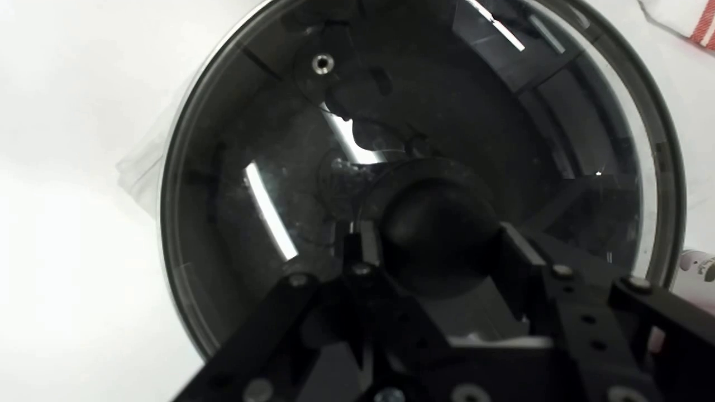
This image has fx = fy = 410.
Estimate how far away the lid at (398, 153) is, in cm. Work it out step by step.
Actual size ≈ 24.7 cm
Endpoints: (161, 190), (666, 112)
Size in the image = sqrt((666 - 161)^2 + (190 - 112)^2) = 511 px
Distance from the camera = focal length * actual size / size in the image = 410 * 24.7 / 511 = 19.8 cm
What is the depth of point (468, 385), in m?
0.075
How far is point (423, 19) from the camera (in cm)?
20.7
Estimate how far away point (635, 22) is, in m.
0.319
